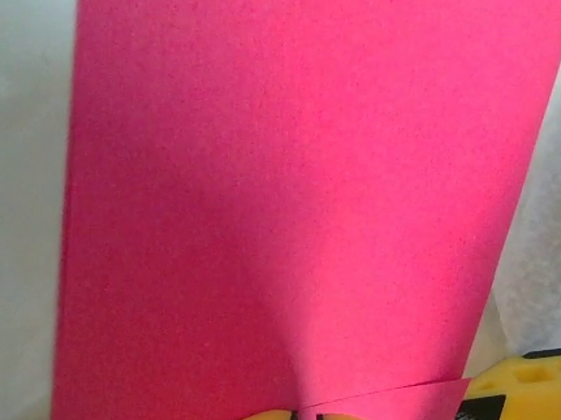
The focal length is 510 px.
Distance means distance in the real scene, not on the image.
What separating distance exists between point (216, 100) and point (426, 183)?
1.92 inches

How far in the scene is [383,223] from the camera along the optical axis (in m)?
0.093

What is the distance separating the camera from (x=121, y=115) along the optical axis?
5.9cm

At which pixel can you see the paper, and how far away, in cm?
(313,168), 7.9 cm

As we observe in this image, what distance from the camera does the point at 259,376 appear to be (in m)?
0.083

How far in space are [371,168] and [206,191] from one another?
32 millimetres

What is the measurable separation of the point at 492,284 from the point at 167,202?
0.319 feet

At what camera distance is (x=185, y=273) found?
69 millimetres

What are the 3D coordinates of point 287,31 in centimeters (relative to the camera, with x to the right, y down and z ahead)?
(0.1, -2.4, 7.0)

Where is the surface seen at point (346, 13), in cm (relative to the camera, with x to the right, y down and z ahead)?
(1.0, -2.8, 7.5)

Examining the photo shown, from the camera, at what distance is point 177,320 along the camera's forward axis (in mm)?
70

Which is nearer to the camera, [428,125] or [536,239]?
[428,125]

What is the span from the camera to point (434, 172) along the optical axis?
0.098m

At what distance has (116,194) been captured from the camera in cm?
6.1

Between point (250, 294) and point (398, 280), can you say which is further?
point (398, 280)

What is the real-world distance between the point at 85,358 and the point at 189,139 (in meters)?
0.030

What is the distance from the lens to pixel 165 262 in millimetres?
67

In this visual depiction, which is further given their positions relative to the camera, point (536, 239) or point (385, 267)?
point (536, 239)
